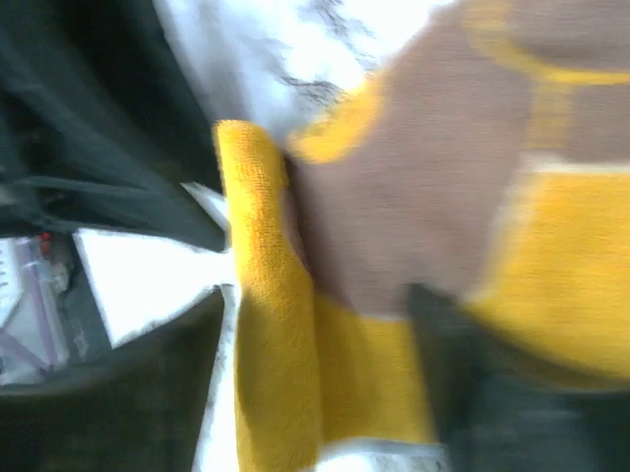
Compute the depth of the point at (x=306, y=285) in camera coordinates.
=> Somewhere near 14.9 cm.
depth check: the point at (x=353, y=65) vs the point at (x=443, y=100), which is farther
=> Probably the point at (x=353, y=65).
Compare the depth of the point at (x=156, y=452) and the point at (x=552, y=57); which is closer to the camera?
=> The point at (x=156, y=452) is in front.
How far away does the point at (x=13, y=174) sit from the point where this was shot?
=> 16.7 cm from the camera.
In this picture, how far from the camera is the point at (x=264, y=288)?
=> Roughly 14.0 cm from the viewpoint.
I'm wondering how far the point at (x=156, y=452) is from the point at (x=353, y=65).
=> Close to 14.6 cm.
